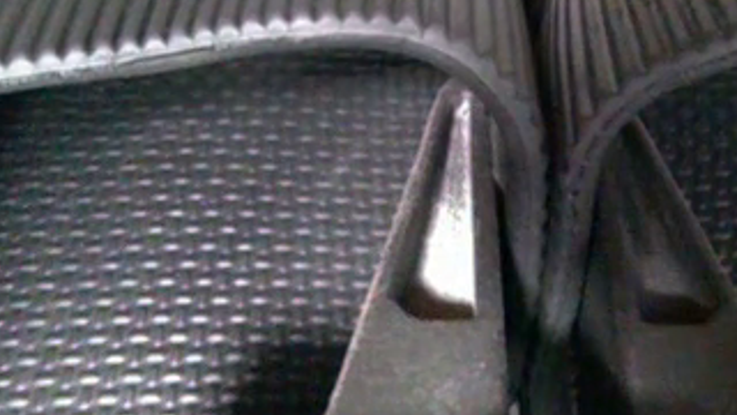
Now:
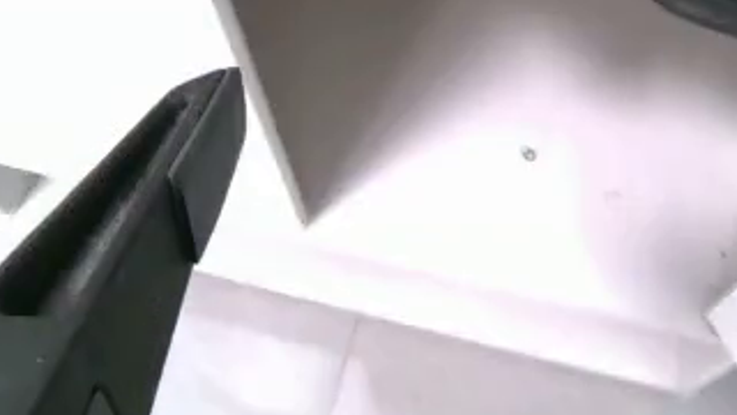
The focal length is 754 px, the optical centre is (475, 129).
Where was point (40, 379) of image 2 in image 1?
on the gripper
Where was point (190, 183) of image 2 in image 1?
on the gripper
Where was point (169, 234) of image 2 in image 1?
on the gripper
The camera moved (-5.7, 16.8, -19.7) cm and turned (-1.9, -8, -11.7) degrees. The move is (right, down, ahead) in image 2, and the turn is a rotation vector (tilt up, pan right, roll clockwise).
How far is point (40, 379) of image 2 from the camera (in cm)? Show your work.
Match in image 1: it moves with the camera, so can't triangulate
Depth by eye ≈ 6.7 cm
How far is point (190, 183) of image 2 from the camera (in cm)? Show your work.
Match in image 1: it moves with the camera, so can't triangulate
Depth by eye ≈ 10.4 cm
